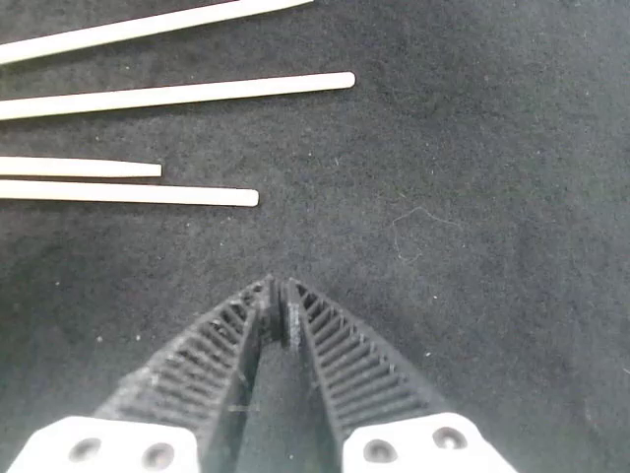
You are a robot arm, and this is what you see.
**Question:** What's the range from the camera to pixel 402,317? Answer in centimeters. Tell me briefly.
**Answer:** Looks like 16 cm.

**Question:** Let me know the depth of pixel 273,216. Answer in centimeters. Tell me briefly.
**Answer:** Pixel 273,216 sits about 16 cm away.

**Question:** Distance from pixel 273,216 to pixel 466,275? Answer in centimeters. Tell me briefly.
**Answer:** Close to 8 cm.

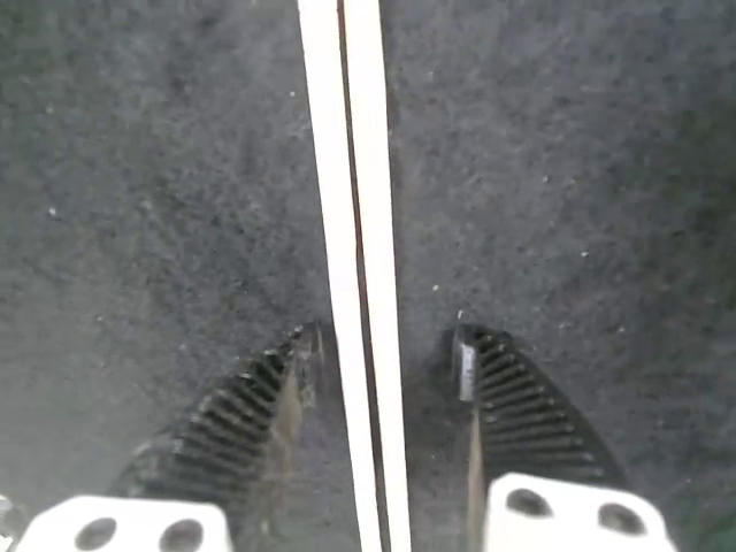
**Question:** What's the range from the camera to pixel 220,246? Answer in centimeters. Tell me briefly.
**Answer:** Looks like 11 cm.

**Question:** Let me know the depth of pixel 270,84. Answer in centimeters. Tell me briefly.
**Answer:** Pixel 270,84 sits about 9 cm away.

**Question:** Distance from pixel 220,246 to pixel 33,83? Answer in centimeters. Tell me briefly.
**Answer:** Close to 4 cm.

